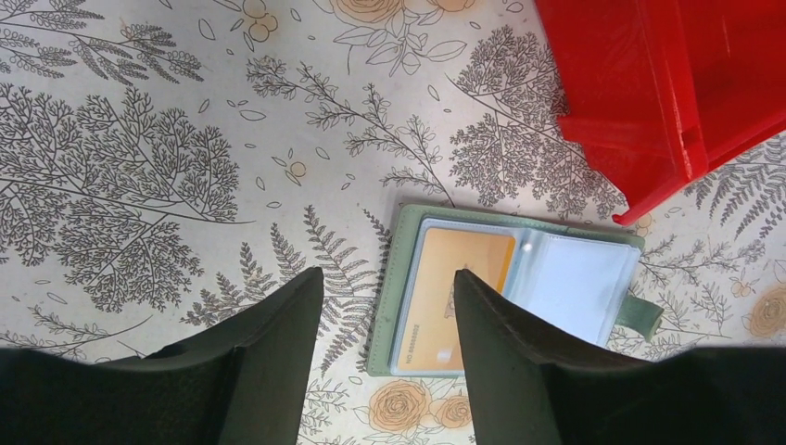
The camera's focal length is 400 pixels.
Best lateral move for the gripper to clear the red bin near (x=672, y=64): left.
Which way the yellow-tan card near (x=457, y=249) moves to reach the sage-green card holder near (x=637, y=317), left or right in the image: right.
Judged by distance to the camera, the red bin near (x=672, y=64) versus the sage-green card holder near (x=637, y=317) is closer.
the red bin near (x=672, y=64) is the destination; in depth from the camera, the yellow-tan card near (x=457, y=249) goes closer
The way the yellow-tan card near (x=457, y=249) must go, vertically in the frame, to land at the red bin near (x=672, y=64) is up.
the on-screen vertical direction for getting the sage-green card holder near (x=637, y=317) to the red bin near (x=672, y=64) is up
